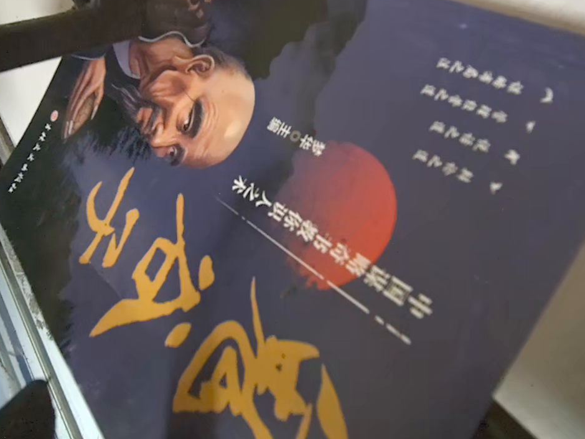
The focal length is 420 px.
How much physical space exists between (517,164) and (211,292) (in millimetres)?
85

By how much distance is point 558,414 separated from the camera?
0.415 feet

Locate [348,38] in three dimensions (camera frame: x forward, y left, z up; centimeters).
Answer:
(11.9, -1.6, 4.9)

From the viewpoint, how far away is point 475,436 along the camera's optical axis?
0.093m

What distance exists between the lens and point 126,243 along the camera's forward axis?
0.146 metres

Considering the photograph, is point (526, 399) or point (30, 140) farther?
point (30, 140)

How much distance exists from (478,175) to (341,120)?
3.6 centimetres

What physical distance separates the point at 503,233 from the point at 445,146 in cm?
2.2

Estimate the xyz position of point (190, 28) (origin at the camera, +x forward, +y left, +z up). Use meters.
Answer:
(0.146, 0.038, 0.066)

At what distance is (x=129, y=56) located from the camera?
0.159m

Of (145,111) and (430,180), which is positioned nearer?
(430,180)

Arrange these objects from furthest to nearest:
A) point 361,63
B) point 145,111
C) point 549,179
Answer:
point 145,111, point 361,63, point 549,179

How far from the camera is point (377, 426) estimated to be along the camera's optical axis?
3.99 inches

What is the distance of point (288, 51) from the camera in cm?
12.6

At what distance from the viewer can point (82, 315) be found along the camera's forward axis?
151 millimetres

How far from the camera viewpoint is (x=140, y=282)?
140 millimetres

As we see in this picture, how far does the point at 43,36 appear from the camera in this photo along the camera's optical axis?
0.110 meters

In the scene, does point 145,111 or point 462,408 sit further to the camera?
point 145,111

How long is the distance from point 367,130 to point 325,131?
12mm

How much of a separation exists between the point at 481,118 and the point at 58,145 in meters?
0.163

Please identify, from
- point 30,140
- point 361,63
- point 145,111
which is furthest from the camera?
point 30,140

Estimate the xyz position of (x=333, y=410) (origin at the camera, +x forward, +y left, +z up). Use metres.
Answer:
(0.106, -0.009, -0.041)

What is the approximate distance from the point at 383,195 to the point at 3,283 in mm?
248
